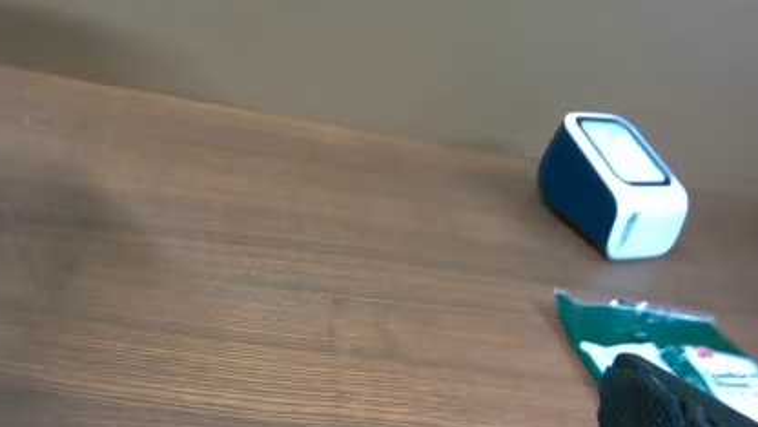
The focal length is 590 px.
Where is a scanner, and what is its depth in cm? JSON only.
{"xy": [614, 181], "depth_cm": 49.8}
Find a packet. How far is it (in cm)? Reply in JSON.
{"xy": [665, 345], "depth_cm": 40.1}
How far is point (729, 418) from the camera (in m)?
0.070
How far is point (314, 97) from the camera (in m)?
0.622
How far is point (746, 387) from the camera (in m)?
0.377
